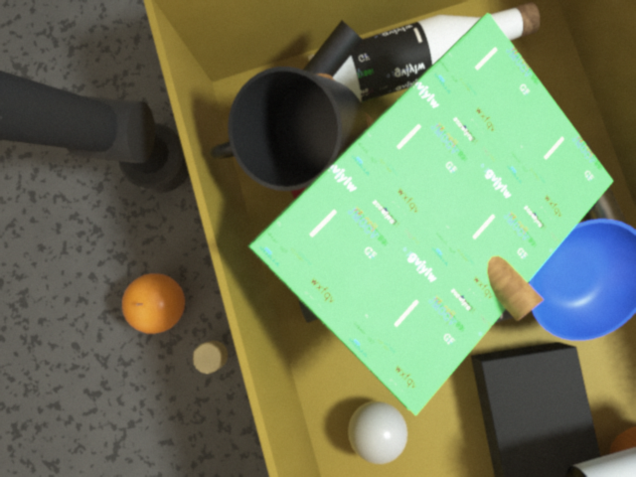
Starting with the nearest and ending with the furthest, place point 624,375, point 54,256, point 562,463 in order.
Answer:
point 562,463 < point 624,375 < point 54,256

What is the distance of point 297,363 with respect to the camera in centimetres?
51.5

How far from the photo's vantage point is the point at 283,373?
18.46 inches

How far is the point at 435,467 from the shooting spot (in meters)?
0.49

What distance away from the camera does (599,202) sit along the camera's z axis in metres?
0.48

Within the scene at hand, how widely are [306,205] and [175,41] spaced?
0.22 meters

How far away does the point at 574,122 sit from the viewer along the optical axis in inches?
20.32

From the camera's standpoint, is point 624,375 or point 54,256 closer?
point 624,375

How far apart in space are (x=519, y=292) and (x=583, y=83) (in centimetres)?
29.6

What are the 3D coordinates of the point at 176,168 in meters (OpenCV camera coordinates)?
(-0.149, -0.074, 0.514)

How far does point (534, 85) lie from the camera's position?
0.38 m

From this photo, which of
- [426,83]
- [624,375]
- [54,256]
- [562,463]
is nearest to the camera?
[426,83]

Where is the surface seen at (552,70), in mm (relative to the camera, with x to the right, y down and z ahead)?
(250, -180, 524)

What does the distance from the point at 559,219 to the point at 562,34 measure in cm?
26.0

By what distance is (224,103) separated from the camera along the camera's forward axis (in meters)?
0.55

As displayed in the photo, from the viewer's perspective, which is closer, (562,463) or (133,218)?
(562,463)

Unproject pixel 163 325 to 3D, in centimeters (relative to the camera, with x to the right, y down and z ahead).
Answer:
(-15.5, 8.7, 49.0)

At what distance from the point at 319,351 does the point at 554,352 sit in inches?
8.89

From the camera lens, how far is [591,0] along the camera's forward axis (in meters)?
0.47

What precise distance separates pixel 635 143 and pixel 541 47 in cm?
14.3

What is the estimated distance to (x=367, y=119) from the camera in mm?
429

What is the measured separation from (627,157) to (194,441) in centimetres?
53.3
